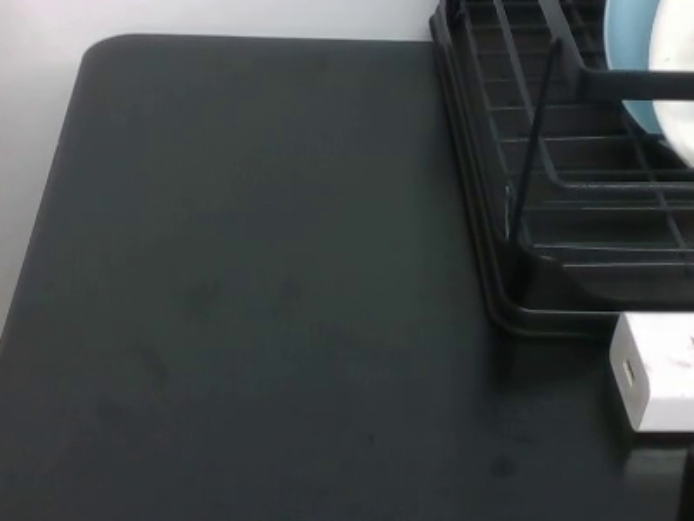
Q: Are the camera and the spot at x=468, y=464 less than 20 centimeters apart? True or false?
A: false
Q: Checking: how far is the spot at x=502, y=154 from my camera right now, in centimetres? Roughly is fine. Answer in a sentence.
A: The picture puts the spot at x=502, y=154 at a depth of 54 centimeters.
Q: From the spot at x=552, y=336, how far is the spot at x=468, y=464, in centimetres? Roughly is fine. Answer in a sentence.
A: Measured in 3D, the distance from the spot at x=552, y=336 to the spot at x=468, y=464 is 9 centimeters.
Q: Given 34 centimeters, is the spot at x=404, y=205 nearer the camera than that? True or false?
A: false
Q: Along the viewing direction, how far away is the spot at x=552, y=336, in centimetres? Roughly is fine. Answer in a sentence.
A: From where the picture was taken, the spot at x=552, y=336 is about 48 centimeters away.
Q: Determine whether the spot at x=314, y=265 is positioned at a distance of less than 25 centimeters from the camera. True or false?
A: false
Q: How far away does the spot at x=92, y=213 sit from the point where this was shot, in centimetres? Roughly is fine. Answer in a sentence.
A: The spot at x=92, y=213 has a depth from the camera of 54 centimeters.
